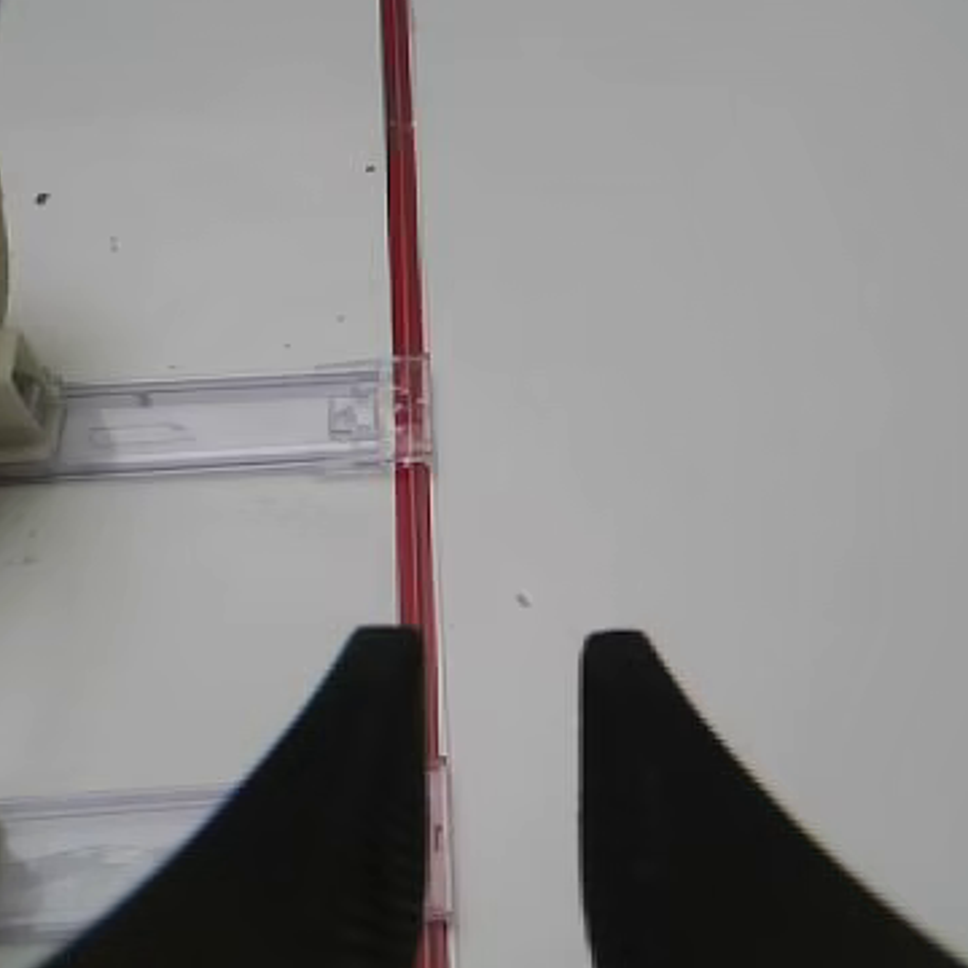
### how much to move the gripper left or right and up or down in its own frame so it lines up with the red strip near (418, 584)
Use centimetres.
The gripper should go 2.0 cm to the left and 10.2 cm down.

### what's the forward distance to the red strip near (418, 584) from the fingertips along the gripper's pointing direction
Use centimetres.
17.9 cm in the pointing direction.

